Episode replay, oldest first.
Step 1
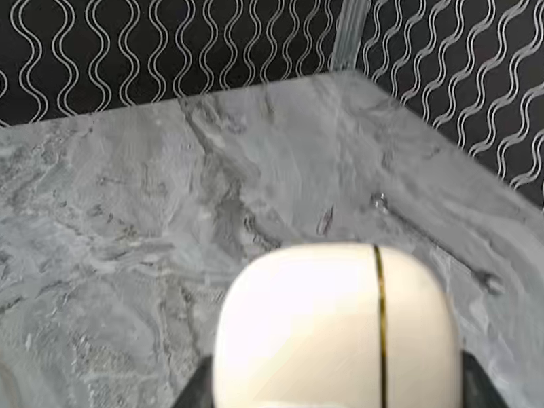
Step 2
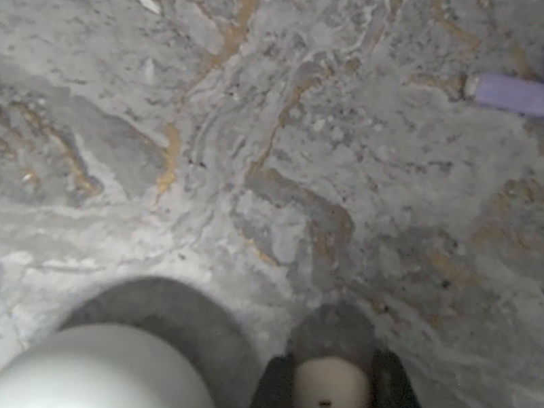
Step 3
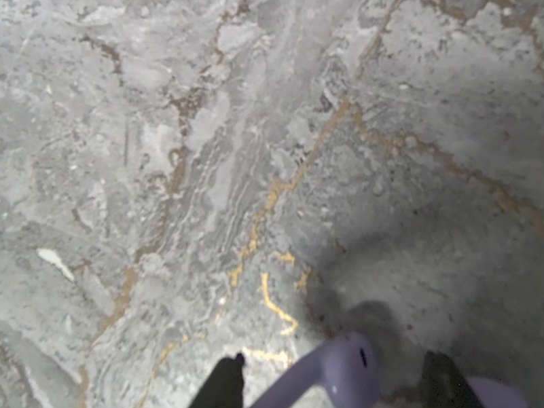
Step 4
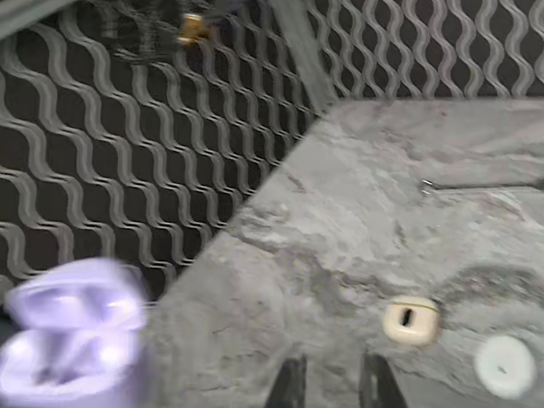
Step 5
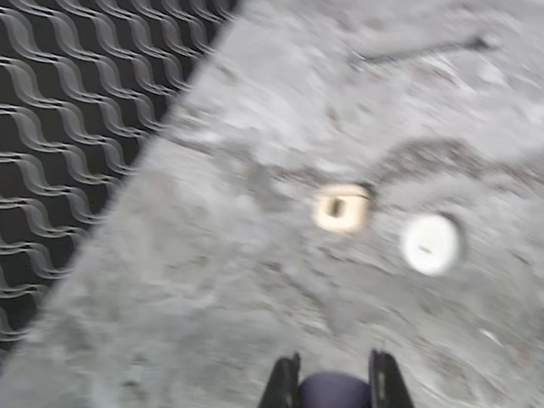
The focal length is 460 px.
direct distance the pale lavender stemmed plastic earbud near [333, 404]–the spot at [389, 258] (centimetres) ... 33.6
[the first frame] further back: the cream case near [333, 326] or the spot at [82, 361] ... spot at [82, 361]
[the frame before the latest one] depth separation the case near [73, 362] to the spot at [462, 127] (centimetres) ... 50.4
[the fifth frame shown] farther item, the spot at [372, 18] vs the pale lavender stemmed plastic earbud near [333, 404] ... spot at [372, 18]
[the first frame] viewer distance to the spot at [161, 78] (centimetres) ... 72.4
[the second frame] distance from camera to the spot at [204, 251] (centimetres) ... 10.5
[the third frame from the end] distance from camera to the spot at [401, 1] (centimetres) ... 10.0
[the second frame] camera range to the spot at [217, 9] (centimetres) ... 9.7
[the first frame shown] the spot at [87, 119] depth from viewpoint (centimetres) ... 61.3
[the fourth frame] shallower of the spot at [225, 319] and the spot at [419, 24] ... spot at [225, 319]
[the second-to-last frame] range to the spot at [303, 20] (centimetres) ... 88.1
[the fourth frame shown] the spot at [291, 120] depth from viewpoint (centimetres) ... 93.4
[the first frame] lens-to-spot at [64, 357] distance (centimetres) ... 39.8
